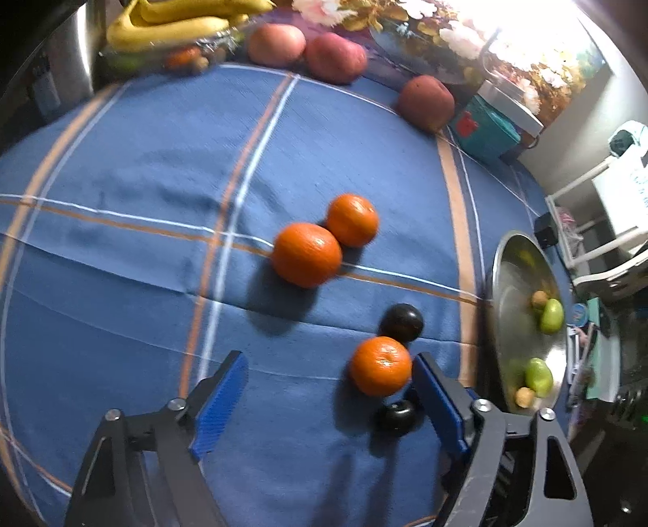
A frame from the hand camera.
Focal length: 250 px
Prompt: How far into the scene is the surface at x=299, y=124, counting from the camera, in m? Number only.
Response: 0.195

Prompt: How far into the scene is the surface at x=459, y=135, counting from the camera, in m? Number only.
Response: 0.297

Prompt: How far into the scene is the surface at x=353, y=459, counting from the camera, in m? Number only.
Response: 0.136

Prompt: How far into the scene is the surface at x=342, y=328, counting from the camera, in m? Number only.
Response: 0.159

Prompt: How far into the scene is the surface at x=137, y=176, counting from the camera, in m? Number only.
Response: 0.133

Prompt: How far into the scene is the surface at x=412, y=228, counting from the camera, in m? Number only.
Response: 0.202

